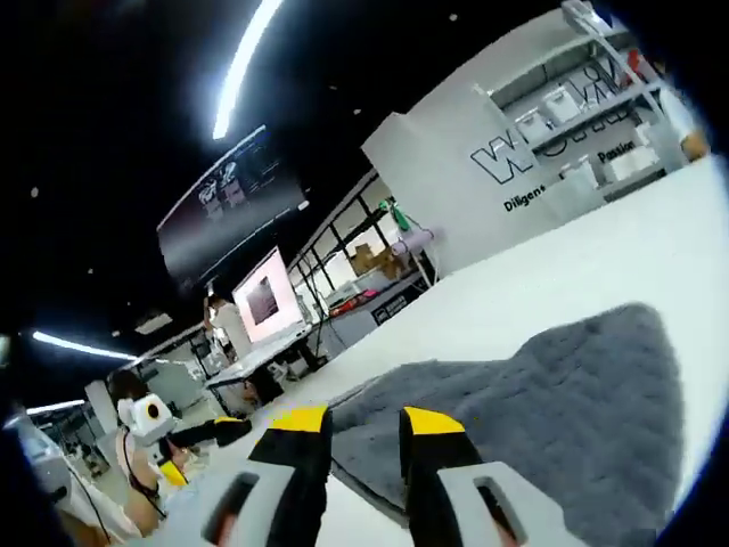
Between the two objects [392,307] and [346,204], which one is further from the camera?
[346,204]

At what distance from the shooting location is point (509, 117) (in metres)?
1.534

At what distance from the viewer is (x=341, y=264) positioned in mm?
4842

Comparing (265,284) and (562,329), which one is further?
(265,284)

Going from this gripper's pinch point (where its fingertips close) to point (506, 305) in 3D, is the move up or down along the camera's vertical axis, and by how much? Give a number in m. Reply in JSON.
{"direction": "up", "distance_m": 0.031}

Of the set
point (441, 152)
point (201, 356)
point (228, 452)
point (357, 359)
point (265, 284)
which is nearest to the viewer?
point (228, 452)

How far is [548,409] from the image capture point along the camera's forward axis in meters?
0.100

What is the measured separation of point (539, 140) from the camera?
1.200 meters

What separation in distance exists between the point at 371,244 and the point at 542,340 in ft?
13.147

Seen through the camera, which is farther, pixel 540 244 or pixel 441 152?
pixel 441 152

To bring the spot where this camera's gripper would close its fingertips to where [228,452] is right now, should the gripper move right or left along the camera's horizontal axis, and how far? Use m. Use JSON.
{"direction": "left", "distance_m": 0.275}

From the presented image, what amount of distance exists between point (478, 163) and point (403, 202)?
104.3 centimetres

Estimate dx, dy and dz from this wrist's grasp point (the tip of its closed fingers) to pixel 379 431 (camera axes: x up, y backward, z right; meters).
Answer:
(-0.070, -0.064, 0.001)

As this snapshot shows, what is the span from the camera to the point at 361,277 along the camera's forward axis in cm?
282.7

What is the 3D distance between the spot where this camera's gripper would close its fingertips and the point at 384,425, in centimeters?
9.6

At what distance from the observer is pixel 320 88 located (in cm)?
172.3

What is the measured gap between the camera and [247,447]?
33.1cm

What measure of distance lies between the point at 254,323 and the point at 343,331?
6.009 ft

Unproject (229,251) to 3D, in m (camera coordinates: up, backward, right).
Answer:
(0.125, -0.632, -0.410)

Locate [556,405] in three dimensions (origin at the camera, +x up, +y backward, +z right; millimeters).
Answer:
(-67, -97, 113)

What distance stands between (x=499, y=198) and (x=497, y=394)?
2.463 meters

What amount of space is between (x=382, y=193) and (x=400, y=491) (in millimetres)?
3822

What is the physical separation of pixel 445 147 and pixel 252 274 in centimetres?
243.3

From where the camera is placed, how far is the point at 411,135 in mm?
2342

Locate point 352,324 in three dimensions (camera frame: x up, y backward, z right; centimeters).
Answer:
(-31.8, -240.6, -13.7)

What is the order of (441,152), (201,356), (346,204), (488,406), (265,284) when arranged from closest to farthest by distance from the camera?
(488,406) < (265,284) < (441,152) < (201,356) < (346,204)

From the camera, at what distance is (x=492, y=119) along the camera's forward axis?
169.3 centimetres
